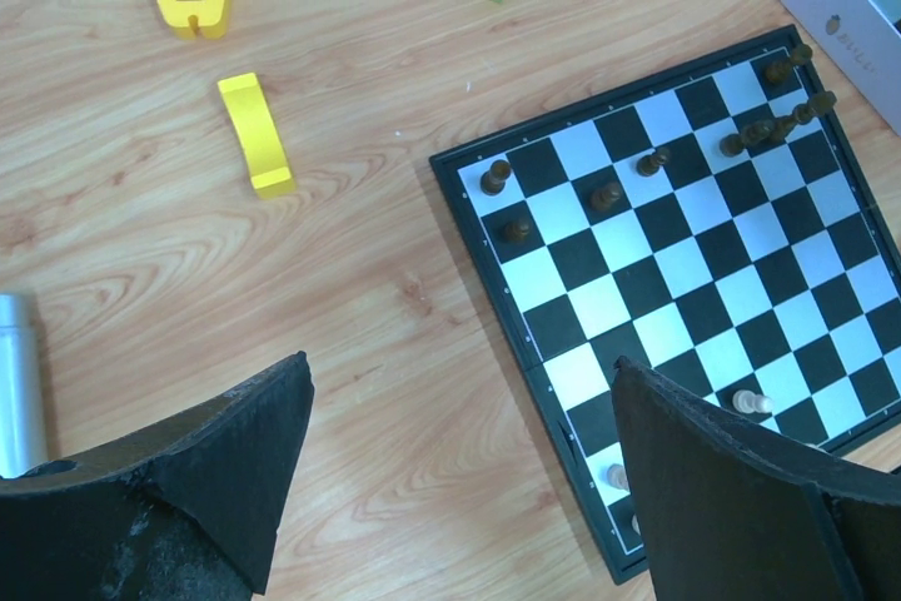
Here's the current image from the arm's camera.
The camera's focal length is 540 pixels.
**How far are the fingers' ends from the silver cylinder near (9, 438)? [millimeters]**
About 305 mm from the silver cylinder.

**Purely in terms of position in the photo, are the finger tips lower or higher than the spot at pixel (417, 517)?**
In the photo, the finger tips appear higher than the spot at pixel (417, 517).

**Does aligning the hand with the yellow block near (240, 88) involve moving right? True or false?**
false

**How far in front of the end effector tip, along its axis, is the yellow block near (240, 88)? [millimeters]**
It's 247 mm.

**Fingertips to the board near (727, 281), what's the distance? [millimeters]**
It's 313 mm.

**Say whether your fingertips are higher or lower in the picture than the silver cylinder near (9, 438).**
In the picture, the fingertips appear higher than the silver cylinder near (9, 438).

